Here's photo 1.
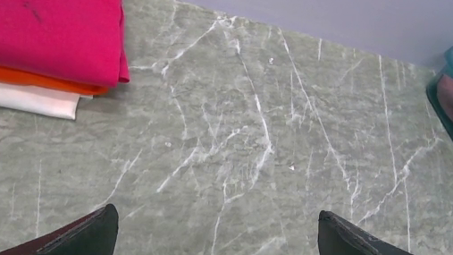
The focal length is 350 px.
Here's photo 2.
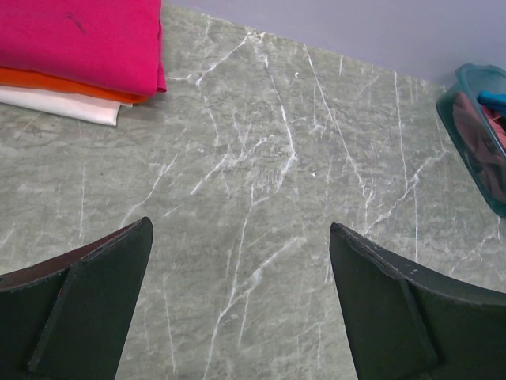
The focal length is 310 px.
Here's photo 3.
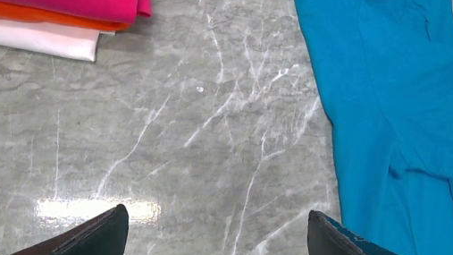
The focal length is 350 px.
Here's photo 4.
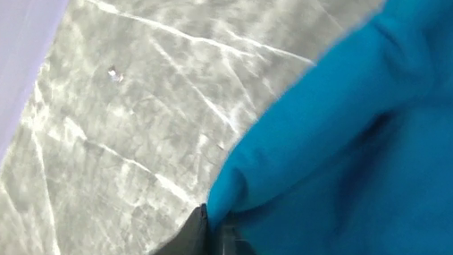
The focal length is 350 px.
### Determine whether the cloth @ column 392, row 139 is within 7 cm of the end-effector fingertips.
No

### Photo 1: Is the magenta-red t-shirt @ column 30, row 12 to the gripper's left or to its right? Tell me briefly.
Confirmed: left.

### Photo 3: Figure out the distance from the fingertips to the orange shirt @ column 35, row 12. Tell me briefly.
29.5 cm away.

